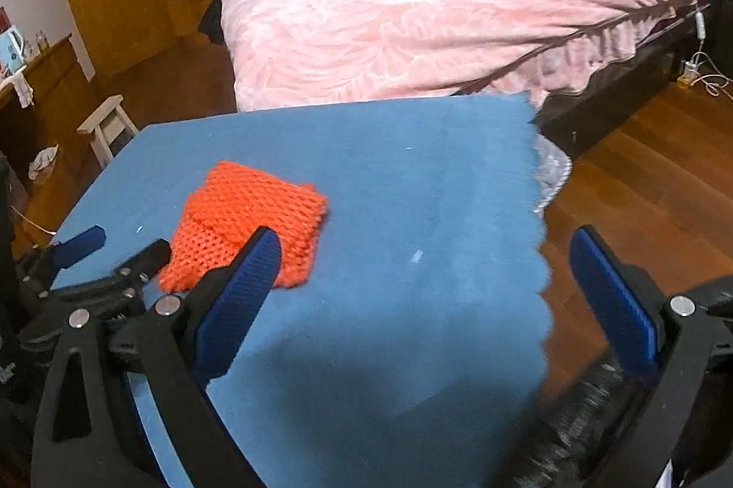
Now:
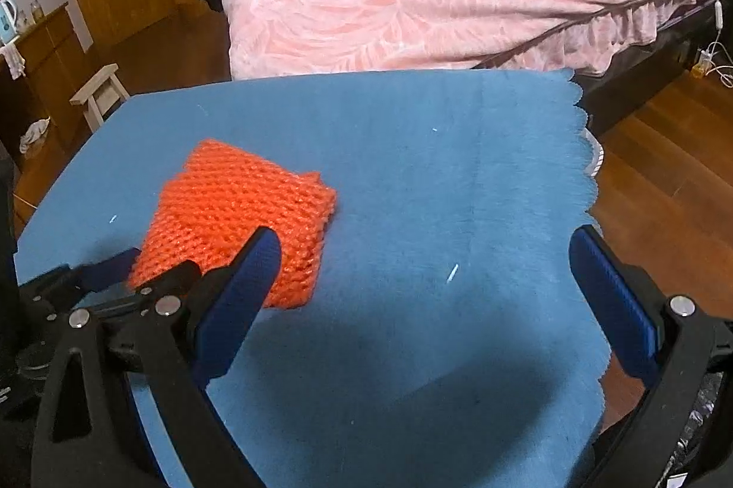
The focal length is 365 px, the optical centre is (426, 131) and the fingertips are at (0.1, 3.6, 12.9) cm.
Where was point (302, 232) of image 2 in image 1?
[301, 227]
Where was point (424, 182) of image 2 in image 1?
[399, 189]
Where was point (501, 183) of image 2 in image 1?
[463, 188]
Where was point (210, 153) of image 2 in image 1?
[225, 170]
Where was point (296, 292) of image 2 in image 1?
[296, 273]
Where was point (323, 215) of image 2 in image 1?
[317, 215]
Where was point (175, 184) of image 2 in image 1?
[197, 195]
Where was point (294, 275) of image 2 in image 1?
[295, 260]
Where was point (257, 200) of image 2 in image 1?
[266, 204]
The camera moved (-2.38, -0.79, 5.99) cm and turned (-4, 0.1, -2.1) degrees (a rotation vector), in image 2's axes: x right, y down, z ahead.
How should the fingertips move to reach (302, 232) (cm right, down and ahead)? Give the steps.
Match in image 1: (301, 227)
Lens distortion: small
Without the rotation = (301, 227) rotated by (4, -0.1, 2.1) degrees = (299, 196)
Shift in y = 196 - 232 = -36 px
Pixels from centre = 196 - 131 = 65 px
Depth = (focal length * move down - pixels from centre * move ahead) / shift = (365 * (-0.79) - 65 * 5.99) / (-36) = (-288.35 - 389.35) / (-36) = -677.7 / (-36) = 18.8 cm
Right of the camera ≈ -6.8 cm
Down from the camera ≈ 5.6 cm
From the fingertips = (right, down, depth) - fingertips = (-6.8, 5.6, 18.8) - (0.1, 3.6, 12.9) = (-6.9, 2.0, 5.9) cm
Is that point where the fingertips would close? no
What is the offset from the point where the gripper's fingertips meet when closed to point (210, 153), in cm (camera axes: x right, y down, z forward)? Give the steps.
Match in image 1: (225, 170)
Lens distortion: too large to triangulate
Depth ≈ 23.6 cm
Right of the camera ≈ -15.9 cm
Down from the camera ≈ 1.6 cm
From the fingertips = (right, down, depth) - fingertips = (-15.9, 1.6, 23.6) - (0.1, 3.6, 12.9) = (-16.0, -2.0, 10.7) cm
Is that point where the fingertips would close? no
